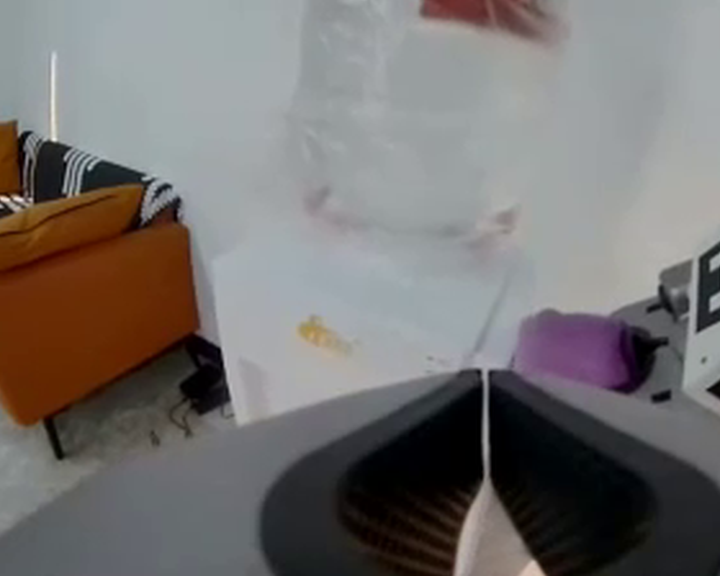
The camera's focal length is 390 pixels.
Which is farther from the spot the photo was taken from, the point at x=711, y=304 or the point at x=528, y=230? point at x=528, y=230
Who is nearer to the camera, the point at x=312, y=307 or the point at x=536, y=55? point at x=536, y=55
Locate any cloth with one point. x=577, y=351
